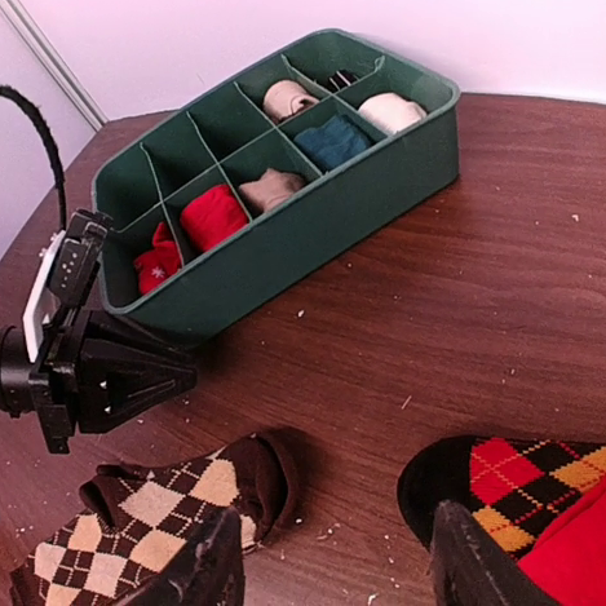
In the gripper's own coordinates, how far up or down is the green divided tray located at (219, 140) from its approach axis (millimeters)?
up 63
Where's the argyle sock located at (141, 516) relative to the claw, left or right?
left
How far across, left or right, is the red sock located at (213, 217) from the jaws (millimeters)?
left 96
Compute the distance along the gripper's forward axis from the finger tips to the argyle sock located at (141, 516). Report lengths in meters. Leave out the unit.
0.119
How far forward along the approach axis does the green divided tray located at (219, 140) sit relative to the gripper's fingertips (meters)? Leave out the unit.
0.400
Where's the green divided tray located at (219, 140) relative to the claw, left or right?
left
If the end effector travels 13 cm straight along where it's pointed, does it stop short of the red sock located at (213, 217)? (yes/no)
Yes
